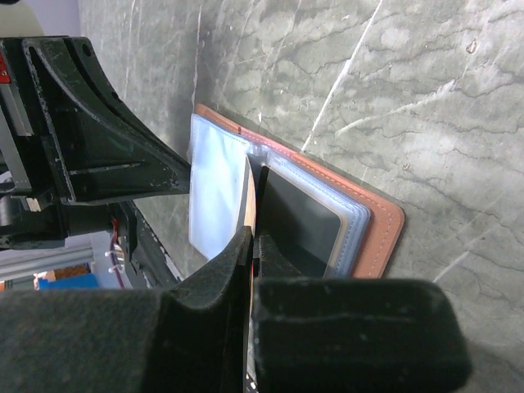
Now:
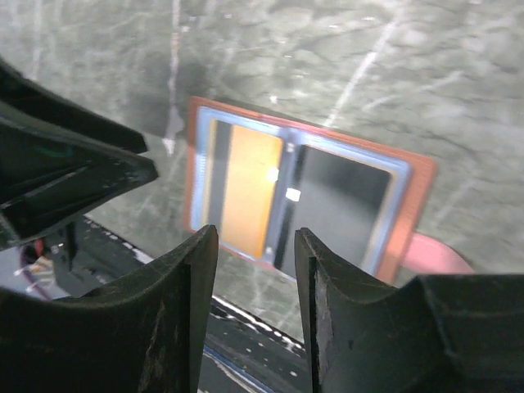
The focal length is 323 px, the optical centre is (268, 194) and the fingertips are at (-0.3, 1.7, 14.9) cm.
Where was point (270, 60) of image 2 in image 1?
[259, 74]
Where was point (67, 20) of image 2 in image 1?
[142, 42]
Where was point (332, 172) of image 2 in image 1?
[288, 205]
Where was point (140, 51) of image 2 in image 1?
[177, 67]
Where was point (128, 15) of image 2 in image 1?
[172, 34]
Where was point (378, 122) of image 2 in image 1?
[352, 151]
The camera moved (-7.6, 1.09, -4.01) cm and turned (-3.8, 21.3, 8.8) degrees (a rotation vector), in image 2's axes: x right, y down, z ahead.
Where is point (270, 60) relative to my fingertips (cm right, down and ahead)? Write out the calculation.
Same point in image 1: (259, 74)
Lens distortion: small
With the camera's turn undone = (259, 74) rotated by (3.8, -21.3, -8.8) degrees = (106, 49)
Disparity in x = 106 − 270 = -164 px
Pixels from centre = 106 − 268 = -162 px
Depth = (focal length × move right − pixels from centre × move ahead) / disparity = (323 × (-7.6) − (-162) × (-4.01)) / (-164) = (-2454.8 − 649.62) / (-164) = -3104.42 / (-164) = 18.9 cm
Right of the camera = (x − centre x) × depth / focal length = (270 − 268) × 18.9 / 323 = 0.1 cm
Down from the camera = (y − centre y) × depth / focal length = (60 − 194) × 18.9 / 323 = -7.8 cm
From the fingertips = (right, down, depth) − fingertips = (0.1, -7.8, 18.9) − (-0.3, 1.7, 14.9) = (0.4, -9.5, 4.0) cm
Between the fingers? no
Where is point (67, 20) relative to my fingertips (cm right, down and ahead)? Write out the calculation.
Same point in image 1: (142, 42)
Lens distortion: small
With the camera's turn undone = (142, 42) rotated by (3.8, -21.3, -8.8) degrees = (-74, 5)
Disparity in x = -74 − 67 = -141 px
Pixels from centre = -74 − 268 = -342 px
Depth = (focal length × move right − pixels from centre × move ahead) / disparity = (323 × (-7.6) − (-342) × (-4.01)) / (-141) = (-2454.8 − 1371.42) / (-141) = -3826.22 / (-141) = 27.1 cm
Right of the camera ≈ -17.1 cm
Down from the camera ≈ -14.8 cm
From the fingertips = (right, down, depth) − fingertips = (-17.1, -14.8, 27.1) − (-0.3, 1.7, 14.9) = (-16.8, -16.5, 12.2) cm
Between the fingers? no
